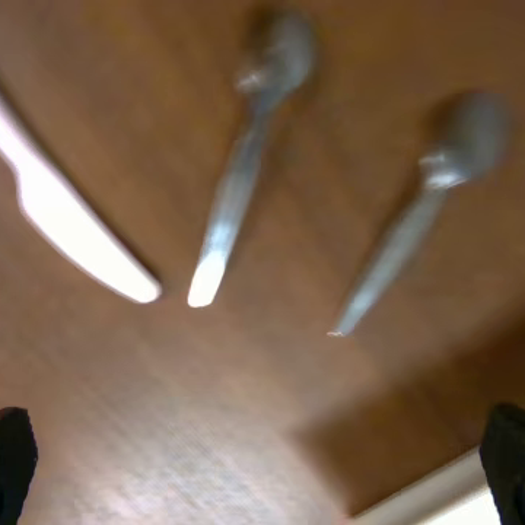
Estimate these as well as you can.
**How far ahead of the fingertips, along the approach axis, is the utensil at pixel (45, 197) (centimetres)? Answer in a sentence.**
The approach depth from the fingertips to the utensil at pixel (45, 197) is about 13.1 centimetres.

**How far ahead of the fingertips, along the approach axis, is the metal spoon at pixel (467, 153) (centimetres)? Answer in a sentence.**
The approach depth from the fingertips to the metal spoon at pixel (467, 153) is about 14.9 centimetres.

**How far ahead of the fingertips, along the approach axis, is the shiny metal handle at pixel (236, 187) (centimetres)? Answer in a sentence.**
The approach depth from the fingertips to the shiny metal handle at pixel (236, 187) is about 14.0 centimetres.

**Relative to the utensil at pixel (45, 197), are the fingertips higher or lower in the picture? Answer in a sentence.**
In the picture, the fingertips appear lower than the utensil at pixel (45, 197).

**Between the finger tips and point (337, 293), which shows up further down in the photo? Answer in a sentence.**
In the photo, the finger tips appear further down.

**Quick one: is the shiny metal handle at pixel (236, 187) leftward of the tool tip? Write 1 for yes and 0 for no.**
1

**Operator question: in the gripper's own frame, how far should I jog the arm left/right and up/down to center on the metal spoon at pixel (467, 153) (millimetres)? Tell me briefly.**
Move the gripper 96 millimetres right and 21 millimetres up.

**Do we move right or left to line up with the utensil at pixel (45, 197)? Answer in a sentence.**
Aligning the TCP with the utensil at pixel (45, 197) requires a shift to the left.

